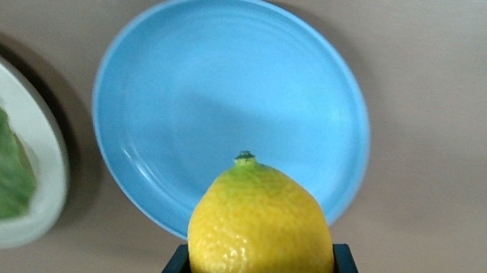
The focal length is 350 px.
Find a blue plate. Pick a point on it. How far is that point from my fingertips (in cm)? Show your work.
Where the fingertips would meet: pixel (264, 257), depth ≈ 16.4 cm
Blue plate: pixel (213, 76), depth ≈ 25.7 cm
Ahead = object depth - fingertip depth = 25.7 - 16.4 = 9.3 cm
Right of the fingertips ≈ -4.3 cm
Down from the fingertips ≈ -9.8 cm
Straight-line distance = sqrt(ahead^2 + right^2 + down^2) = sqrt(9.3^2 + (-4.3)^2 + (-9.8)^2) = 14.2 cm
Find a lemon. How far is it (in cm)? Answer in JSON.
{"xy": [260, 240], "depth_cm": 12.1}
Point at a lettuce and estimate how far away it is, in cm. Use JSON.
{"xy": [15, 181], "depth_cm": 31.2}
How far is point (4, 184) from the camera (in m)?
0.311
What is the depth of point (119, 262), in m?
0.353
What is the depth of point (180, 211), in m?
0.295
